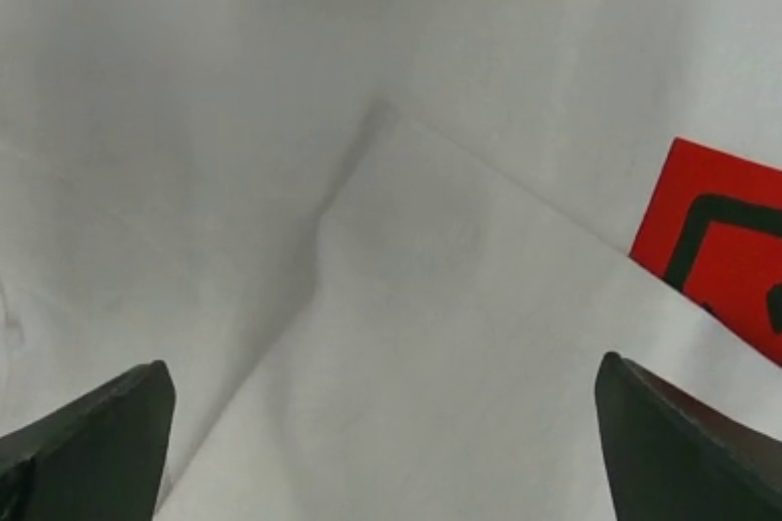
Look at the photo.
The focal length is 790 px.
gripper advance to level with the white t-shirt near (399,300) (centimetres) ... 4
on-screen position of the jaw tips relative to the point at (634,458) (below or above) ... above
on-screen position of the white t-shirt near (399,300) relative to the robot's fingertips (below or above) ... above
